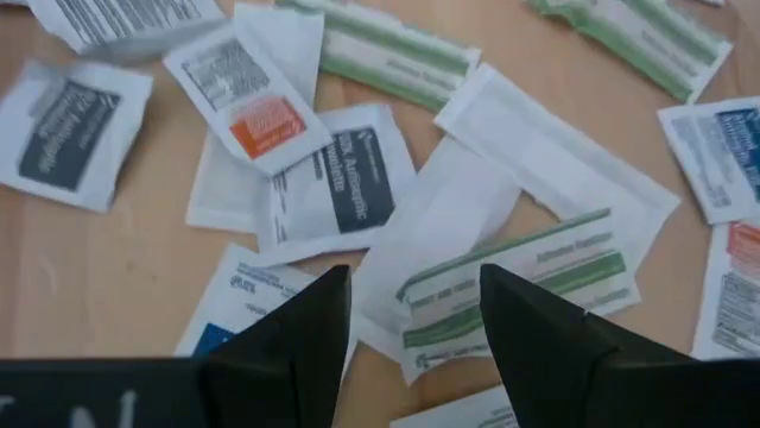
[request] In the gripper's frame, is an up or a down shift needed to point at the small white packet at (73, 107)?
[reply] Up.
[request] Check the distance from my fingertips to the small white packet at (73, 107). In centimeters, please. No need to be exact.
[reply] Roughly 13 centimeters.
